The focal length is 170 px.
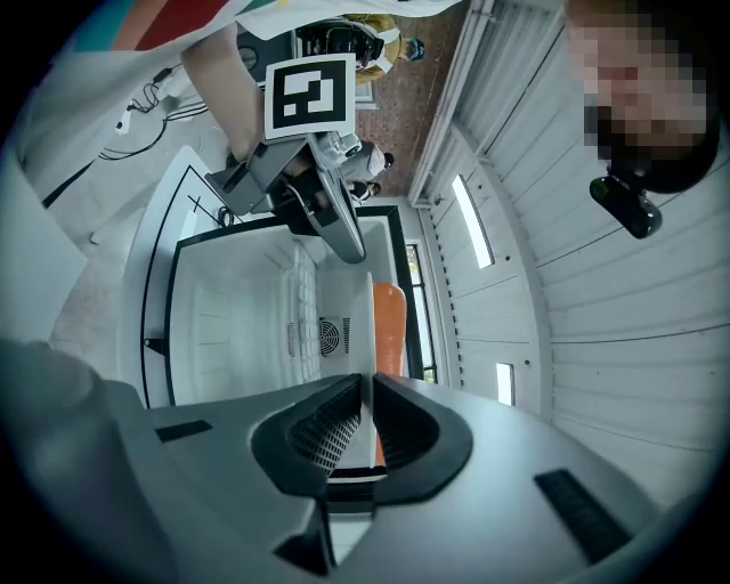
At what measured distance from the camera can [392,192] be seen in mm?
3700

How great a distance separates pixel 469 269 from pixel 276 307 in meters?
2.758

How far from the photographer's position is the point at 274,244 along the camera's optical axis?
11.67 inches

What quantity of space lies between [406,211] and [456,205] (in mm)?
1414

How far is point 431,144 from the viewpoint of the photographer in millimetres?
2135

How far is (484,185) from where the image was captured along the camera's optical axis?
5.681ft

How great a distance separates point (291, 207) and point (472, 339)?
119.53 inches

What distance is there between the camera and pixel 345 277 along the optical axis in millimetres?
445

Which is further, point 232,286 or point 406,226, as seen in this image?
point 406,226

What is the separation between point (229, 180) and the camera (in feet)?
0.465

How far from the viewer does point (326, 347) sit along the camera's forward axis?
1.332ft

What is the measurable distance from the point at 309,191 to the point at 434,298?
3.513 meters

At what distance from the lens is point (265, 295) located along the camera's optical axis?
1.426 feet

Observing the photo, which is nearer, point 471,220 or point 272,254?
point 272,254

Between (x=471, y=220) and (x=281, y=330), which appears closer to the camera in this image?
(x=281, y=330)

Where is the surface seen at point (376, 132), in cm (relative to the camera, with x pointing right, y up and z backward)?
(17.0, 253.2, -219.0)

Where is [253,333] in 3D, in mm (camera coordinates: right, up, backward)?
(-304, -117, -411)

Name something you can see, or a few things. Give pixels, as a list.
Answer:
- food (387, 325)
